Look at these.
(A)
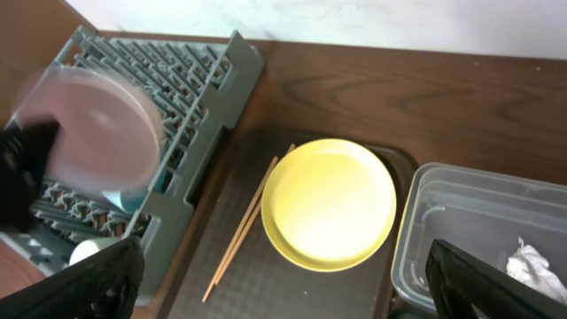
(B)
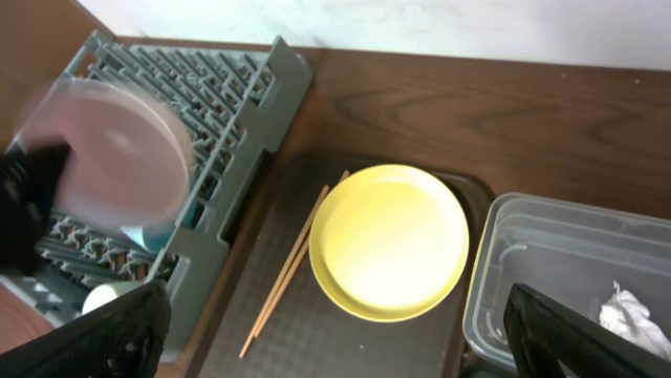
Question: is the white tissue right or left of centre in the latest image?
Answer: Right

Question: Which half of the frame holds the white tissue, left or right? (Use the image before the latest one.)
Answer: Right

